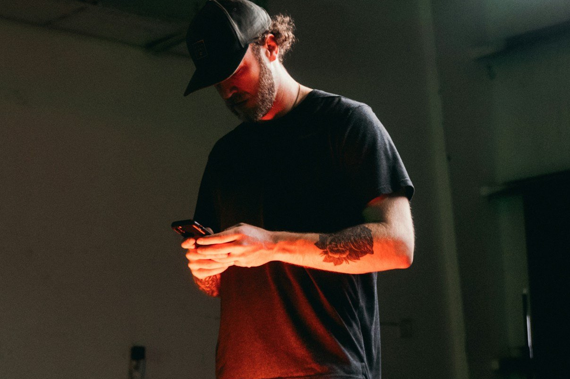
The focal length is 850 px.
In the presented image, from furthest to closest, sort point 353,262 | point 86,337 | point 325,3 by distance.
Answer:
point 325,3, point 86,337, point 353,262

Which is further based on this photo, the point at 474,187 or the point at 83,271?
the point at 474,187

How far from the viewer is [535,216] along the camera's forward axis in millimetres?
5731

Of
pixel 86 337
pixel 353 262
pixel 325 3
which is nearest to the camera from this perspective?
pixel 353 262

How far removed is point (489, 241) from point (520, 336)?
708 mm

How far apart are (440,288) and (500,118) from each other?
1.40 meters

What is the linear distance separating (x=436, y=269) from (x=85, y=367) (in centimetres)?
267

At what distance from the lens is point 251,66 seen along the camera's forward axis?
6.23 ft

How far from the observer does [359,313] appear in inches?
67.6

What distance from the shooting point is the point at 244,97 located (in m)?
1.94

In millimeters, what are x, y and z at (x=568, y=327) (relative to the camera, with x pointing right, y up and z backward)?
(1827, -889, -5390)

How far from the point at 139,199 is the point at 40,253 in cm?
61

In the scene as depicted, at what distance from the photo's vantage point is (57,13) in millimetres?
4015

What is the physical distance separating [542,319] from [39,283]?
3.27 m

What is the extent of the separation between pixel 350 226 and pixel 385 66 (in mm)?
4266

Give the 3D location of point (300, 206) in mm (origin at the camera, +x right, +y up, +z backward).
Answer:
(34, -37, -1810)

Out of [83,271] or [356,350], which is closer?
[356,350]

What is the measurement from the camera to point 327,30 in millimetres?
5554

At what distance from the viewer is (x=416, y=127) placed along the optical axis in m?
5.97

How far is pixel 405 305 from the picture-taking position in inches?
220

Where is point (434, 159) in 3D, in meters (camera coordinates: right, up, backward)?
(1.07, 0.21, -6.04)

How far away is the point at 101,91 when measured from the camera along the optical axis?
14.5ft
